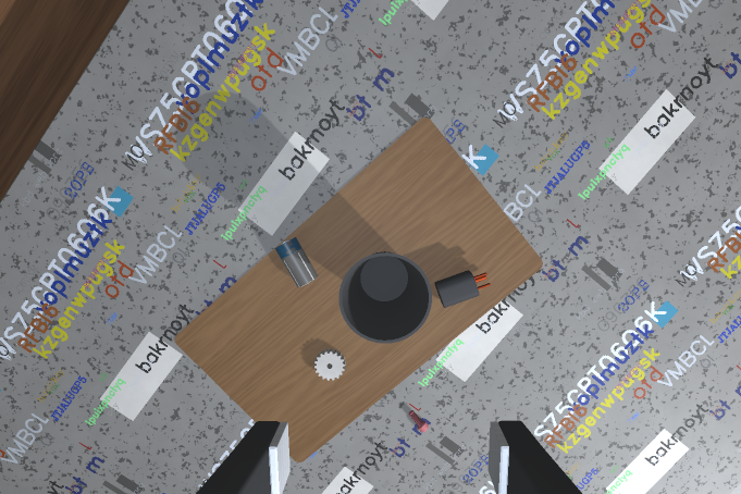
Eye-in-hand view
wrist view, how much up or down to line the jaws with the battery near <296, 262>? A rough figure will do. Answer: Up: 6 millimetres
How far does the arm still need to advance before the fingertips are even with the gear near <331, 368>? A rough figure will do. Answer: About 357 millimetres
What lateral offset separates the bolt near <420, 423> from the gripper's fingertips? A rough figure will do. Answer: Right: 38 millimetres
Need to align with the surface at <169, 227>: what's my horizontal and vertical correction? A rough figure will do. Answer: Left: 244 millimetres and up: 41 millimetres
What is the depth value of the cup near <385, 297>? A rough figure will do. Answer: About 513 millimetres
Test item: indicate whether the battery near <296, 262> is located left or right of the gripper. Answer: Left
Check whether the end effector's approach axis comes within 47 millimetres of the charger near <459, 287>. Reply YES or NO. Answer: NO
